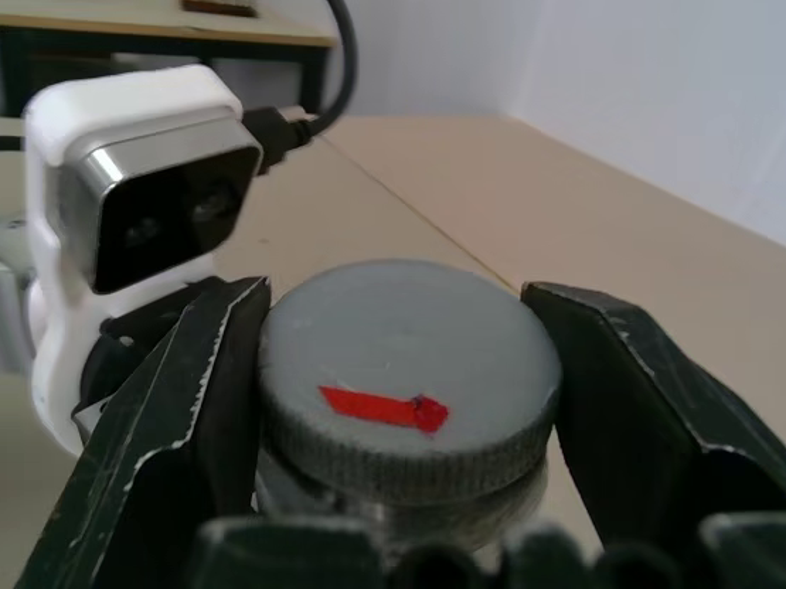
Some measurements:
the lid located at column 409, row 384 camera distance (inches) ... 3
